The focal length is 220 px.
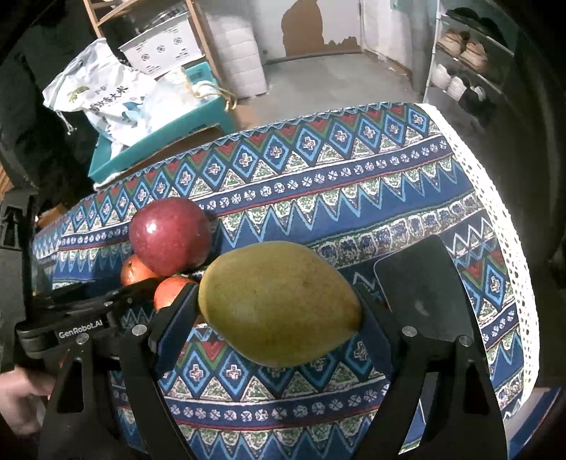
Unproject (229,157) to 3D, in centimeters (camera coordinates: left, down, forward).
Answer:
(4.9, -7.9, 23.1)

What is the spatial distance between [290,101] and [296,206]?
896mm

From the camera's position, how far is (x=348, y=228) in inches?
7.44

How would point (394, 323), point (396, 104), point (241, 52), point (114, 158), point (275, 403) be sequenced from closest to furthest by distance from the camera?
point (394, 323)
point (275, 403)
point (396, 104)
point (114, 158)
point (241, 52)

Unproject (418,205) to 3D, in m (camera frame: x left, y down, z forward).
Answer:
(-0.140, -0.023, 0.176)

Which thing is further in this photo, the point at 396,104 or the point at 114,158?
the point at 114,158

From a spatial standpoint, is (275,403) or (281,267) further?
(275,403)

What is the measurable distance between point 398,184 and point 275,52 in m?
1.450

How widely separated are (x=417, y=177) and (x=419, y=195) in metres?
0.021

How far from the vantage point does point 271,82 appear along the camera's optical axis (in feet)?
3.350

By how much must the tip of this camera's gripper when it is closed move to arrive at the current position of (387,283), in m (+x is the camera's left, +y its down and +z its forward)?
(-0.089, 0.006, 0.022)

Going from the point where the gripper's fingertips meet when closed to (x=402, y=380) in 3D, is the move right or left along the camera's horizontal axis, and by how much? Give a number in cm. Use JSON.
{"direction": "right", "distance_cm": 3.8}

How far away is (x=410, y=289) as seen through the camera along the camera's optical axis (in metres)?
0.144

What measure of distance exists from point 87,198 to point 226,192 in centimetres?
25.9

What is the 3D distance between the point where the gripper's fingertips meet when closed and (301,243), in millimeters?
73

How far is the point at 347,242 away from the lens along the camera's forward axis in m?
0.184

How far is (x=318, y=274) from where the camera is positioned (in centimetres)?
9.1

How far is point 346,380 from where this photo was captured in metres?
0.133

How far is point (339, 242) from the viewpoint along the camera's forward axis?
18.6 centimetres

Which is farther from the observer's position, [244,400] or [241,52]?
[241,52]

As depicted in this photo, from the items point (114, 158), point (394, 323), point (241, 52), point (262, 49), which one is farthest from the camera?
point (262, 49)

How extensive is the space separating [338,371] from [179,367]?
140mm

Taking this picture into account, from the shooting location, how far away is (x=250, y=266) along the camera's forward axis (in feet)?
0.305

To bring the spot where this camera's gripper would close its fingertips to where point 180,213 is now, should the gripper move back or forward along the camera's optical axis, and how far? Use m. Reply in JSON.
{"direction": "forward", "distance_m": 0.027}

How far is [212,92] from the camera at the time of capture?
33.7 cm

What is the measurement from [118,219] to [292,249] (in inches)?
10.21

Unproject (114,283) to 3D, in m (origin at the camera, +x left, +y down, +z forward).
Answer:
(0.191, 0.066, 0.205)
